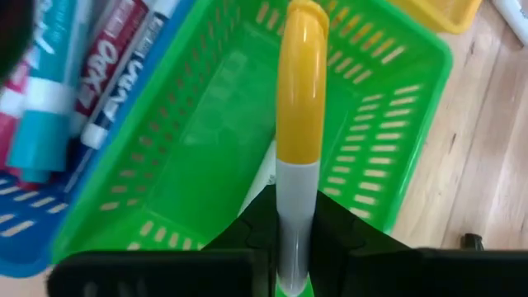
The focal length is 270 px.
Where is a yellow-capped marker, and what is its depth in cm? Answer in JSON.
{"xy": [301, 83], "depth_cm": 6.6}
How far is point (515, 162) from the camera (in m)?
0.207
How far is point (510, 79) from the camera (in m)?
0.212
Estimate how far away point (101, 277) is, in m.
0.036
